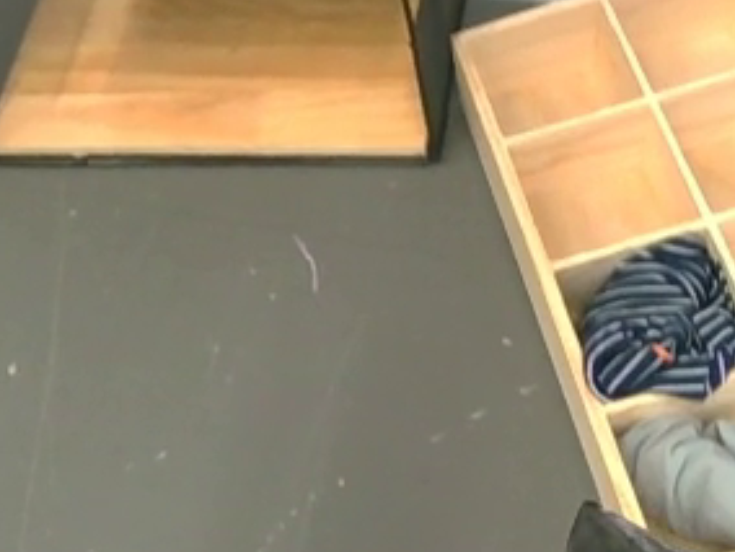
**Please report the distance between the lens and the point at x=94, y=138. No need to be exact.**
63 cm.

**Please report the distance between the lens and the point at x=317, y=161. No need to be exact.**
60 cm.

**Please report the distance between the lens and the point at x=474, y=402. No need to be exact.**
50 cm.

